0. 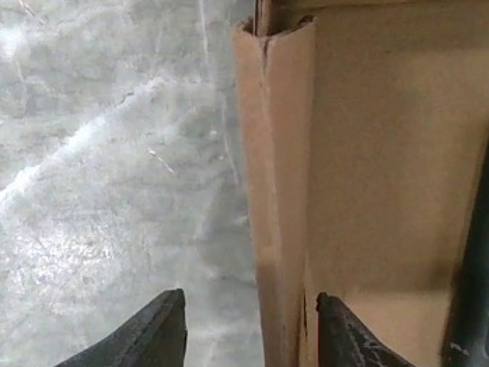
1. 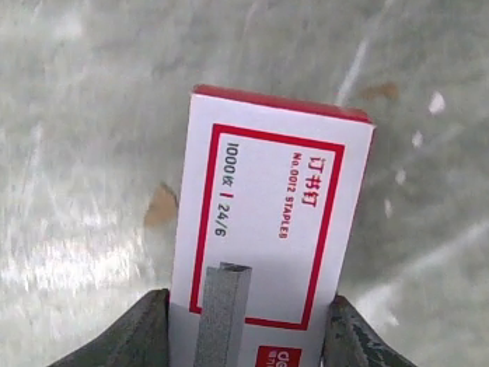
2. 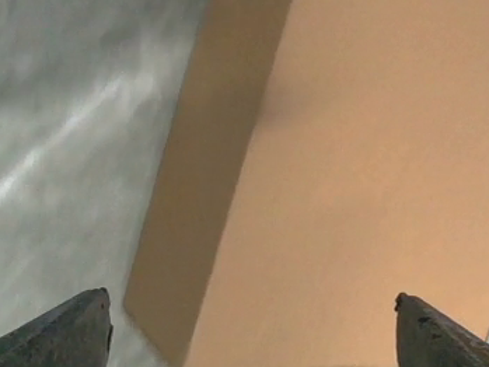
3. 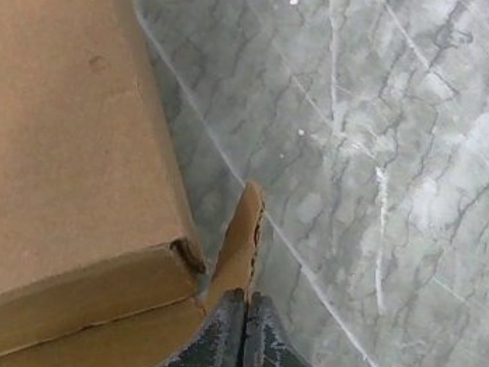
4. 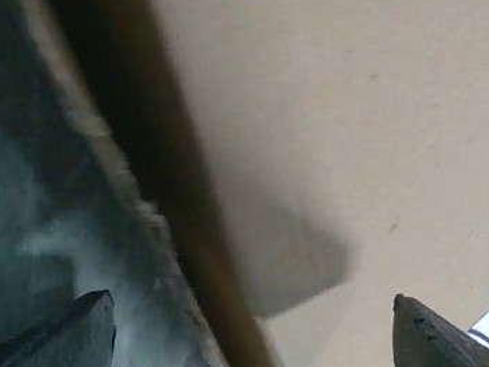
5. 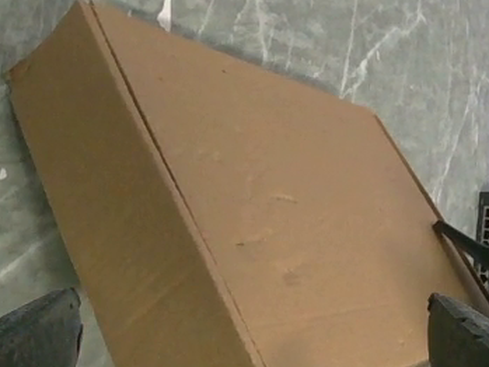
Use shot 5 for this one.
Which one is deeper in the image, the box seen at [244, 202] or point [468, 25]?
Point [468, 25].
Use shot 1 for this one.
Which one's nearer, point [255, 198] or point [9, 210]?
Point [255, 198].
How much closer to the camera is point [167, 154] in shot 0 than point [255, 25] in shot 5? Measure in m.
0.268 metres.
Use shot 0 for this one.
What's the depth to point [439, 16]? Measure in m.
0.139 metres.
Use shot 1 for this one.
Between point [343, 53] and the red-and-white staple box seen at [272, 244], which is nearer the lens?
The red-and-white staple box seen at [272, 244].
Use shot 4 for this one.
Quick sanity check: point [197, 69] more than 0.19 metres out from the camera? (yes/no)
No.
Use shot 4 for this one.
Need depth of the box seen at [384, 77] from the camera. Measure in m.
0.127 metres.
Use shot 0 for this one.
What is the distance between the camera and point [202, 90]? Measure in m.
0.150 metres.
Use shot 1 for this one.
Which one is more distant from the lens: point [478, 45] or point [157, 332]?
Point [478, 45].
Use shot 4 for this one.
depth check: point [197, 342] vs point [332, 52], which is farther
Point [197, 342].
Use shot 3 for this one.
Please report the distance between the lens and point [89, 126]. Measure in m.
0.131 metres.
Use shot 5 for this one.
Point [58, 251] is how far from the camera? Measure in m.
0.305 metres.
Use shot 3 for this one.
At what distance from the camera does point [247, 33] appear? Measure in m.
0.210 metres.
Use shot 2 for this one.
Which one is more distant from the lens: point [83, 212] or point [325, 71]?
Point [83, 212].
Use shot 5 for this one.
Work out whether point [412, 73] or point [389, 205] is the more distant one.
Point [412, 73].
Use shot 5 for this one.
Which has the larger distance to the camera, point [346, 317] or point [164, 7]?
Point [164, 7].
